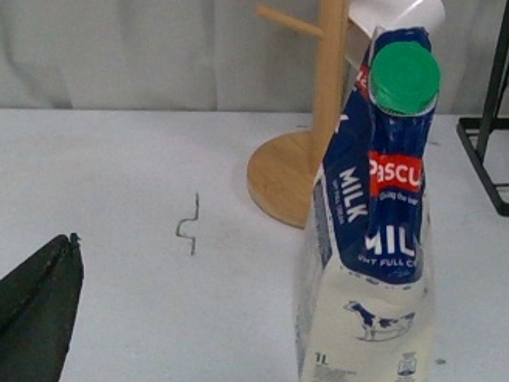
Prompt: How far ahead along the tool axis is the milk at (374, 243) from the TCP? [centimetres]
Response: about 13.3 centimetres

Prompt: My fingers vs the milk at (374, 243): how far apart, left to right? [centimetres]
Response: right by 4.0 centimetres

